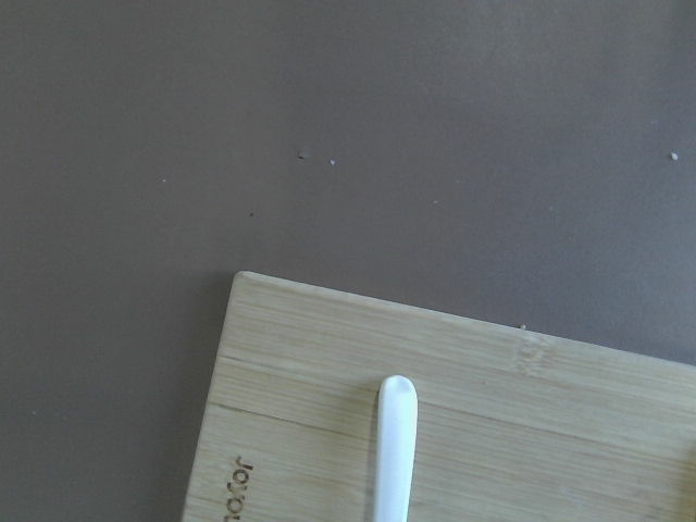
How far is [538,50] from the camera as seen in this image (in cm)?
25.2

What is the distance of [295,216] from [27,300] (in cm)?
14.9

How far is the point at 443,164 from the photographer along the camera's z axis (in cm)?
25.3

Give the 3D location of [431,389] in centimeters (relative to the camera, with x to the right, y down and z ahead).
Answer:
(3.8, 6.0, 23.3)

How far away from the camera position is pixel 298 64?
0.26 meters

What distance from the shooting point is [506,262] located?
249 millimetres

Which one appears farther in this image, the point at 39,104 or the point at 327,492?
the point at 39,104

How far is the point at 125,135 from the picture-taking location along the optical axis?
10.45 inches

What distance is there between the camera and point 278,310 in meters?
0.24

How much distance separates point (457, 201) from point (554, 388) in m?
0.10

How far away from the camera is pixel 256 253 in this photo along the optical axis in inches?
10.17

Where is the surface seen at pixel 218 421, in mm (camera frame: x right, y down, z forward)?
(-62, 77, 238)

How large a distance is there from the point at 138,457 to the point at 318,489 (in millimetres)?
97

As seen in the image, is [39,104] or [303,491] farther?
[39,104]

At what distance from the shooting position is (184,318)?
0.852 feet

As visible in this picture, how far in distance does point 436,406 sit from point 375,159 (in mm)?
124

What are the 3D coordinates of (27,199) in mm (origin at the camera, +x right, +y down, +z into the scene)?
(-172, -32, 268)

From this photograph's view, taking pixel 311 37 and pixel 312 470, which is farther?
pixel 311 37

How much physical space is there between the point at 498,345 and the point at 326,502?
0.11m

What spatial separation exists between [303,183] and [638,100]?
0.17 meters

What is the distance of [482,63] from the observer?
25.3 centimetres
